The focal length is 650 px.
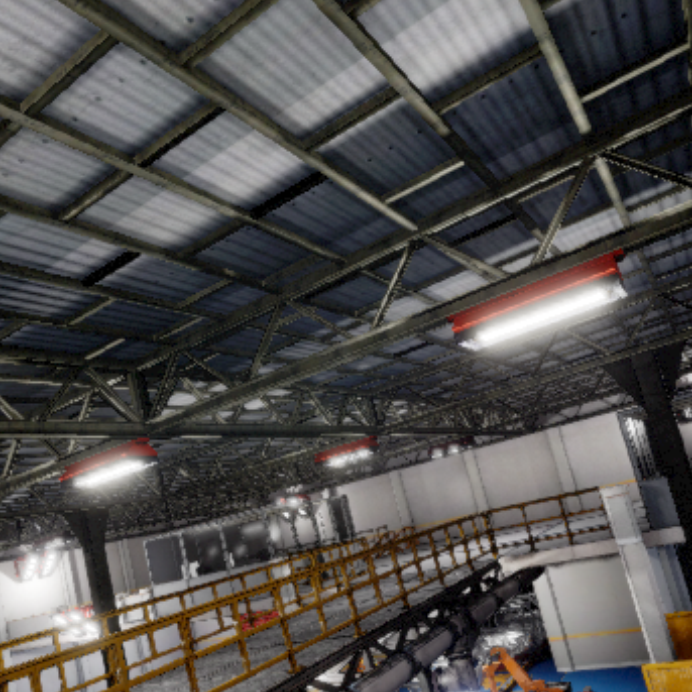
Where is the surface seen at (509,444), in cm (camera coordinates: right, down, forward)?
(737, 468, 2943)

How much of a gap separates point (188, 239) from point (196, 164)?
4.06 feet

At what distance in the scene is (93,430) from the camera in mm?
8467

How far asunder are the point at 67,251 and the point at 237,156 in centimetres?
196

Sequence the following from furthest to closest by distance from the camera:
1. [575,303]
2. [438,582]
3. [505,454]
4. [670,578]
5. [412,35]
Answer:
[505,454] → [670,578] → [438,582] → [575,303] → [412,35]

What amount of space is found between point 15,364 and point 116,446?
6.96 ft

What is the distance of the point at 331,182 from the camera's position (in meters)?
6.26

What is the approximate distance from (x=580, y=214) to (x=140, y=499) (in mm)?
14603

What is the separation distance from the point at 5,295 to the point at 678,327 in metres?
17.5

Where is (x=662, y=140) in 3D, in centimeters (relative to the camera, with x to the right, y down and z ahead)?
(324, -204, 726)

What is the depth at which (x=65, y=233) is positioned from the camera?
583 cm

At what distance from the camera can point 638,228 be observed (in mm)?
6445

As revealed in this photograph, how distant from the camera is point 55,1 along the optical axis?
12.1 ft

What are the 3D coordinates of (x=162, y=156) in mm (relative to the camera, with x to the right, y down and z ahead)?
(-1434, -1420, 5196)

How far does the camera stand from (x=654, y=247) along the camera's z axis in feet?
35.4

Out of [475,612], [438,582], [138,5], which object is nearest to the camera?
[138,5]

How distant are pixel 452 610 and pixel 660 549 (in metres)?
8.45

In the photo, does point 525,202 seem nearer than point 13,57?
No

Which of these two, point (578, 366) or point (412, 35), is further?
point (578, 366)

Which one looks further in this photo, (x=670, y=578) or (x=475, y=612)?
(x=670, y=578)

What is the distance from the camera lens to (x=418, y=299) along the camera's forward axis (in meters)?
10.0

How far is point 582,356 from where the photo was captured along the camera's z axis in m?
19.3

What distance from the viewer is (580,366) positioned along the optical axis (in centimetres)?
1381
